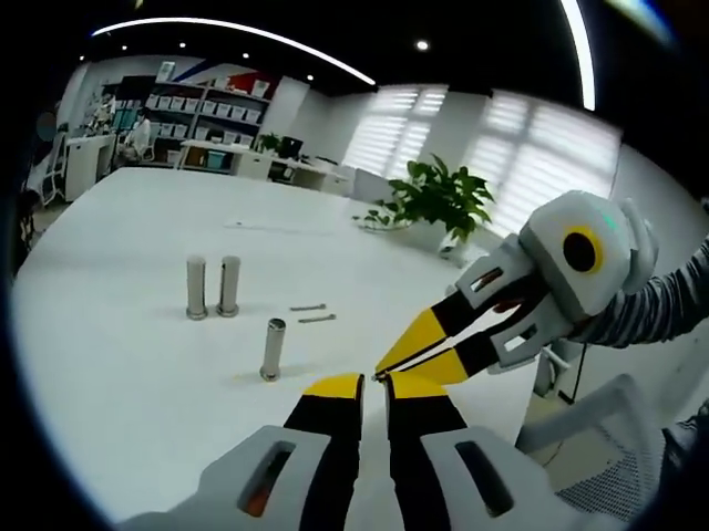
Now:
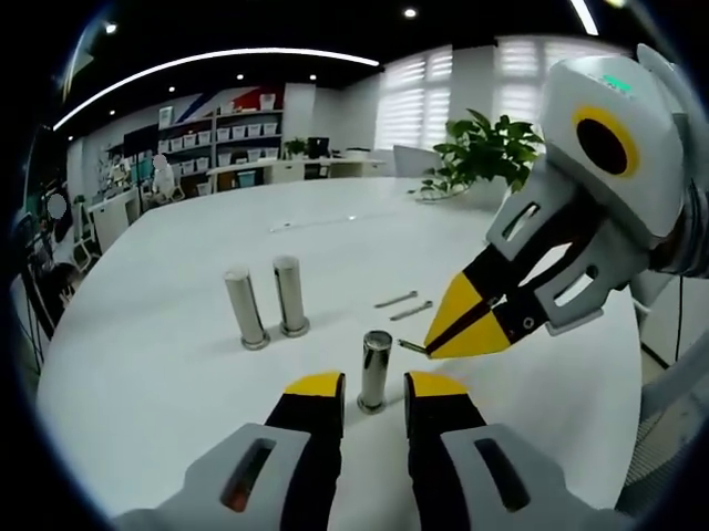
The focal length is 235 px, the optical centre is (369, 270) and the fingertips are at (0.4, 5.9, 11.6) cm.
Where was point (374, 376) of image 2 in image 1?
[271, 351]
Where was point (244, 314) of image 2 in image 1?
[194, 291]
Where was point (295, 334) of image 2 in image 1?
[226, 315]
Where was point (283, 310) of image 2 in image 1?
[221, 295]
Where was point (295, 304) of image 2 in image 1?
[231, 293]
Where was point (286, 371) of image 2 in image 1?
[218, 345]
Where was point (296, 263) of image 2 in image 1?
[239, 263]
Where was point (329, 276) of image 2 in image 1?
[265, 275]
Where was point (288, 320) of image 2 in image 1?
[224, 303]
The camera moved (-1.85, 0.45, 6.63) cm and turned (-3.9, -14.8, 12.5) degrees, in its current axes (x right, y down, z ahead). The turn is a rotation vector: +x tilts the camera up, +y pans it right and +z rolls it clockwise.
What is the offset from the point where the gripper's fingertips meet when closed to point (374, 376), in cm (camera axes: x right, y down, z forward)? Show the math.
Same point in image 1: (271, 351)
Lens distortion: too large to triangulate
Estimated depth ≈ 11.4 cm
Right of the camera ≈ 0.3 cm
Down from the camera ≈ 5.6 cm
Offset = (right, down, depth) - fingertips = (0.3, 5.6, 11.4) - (0.4, 5.9, 11.6) = (-0.1, -0.3, -0.2) cm
Between the fingers? yes
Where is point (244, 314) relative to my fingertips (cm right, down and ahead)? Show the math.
Same point in image 1: (194, 291)
Lens distortion: too large to triangulate
Estimated depth ≈ 15.4 cm
Right of the camera ≈ -9.2 cm
Down from the camera ≈ 3.3 cm
Offset = (right, down, depth) - fingertips = (-9.2, 3.3, 15.4) - (0.4, 5.9, 11.6) = (-9.6, -2.6, 3.8) cm
Between the fingers? no
